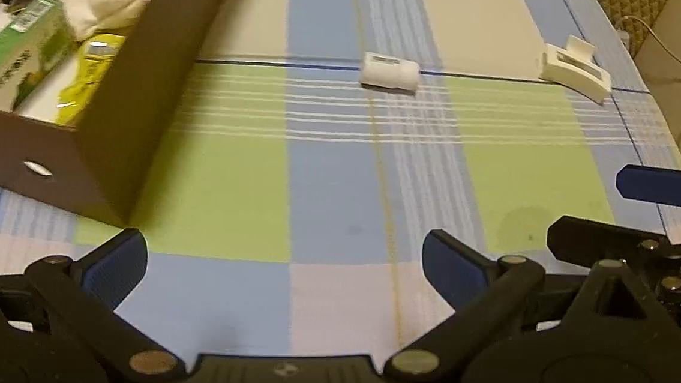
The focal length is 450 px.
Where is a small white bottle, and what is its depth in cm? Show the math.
Pixel: (390, 72)
Endpoints: (360, 68), (420, 80)
Apparent size = √((420 − 360)² + (80 − 68)²) = 61 px
True size ≈ 5.3 cm
Depth = focal length × true size / apparent size = 450 × 5.3 / 61 = 39.1 cm
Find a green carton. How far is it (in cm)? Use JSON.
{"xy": [14, 57], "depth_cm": 30.5}
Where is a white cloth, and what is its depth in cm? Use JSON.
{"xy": [105, 1], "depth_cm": 35.2}
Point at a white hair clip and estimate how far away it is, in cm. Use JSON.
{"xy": [574, 67], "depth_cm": 39.6}
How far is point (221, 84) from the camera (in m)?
0.373
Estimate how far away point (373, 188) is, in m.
0.328
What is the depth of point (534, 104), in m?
0.396
